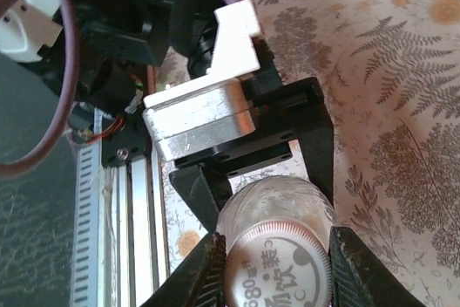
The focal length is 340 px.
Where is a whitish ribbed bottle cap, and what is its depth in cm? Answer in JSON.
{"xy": [277, 282], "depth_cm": 7.8}
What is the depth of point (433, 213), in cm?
30.9
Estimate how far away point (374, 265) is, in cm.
6.8
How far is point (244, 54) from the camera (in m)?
0.139
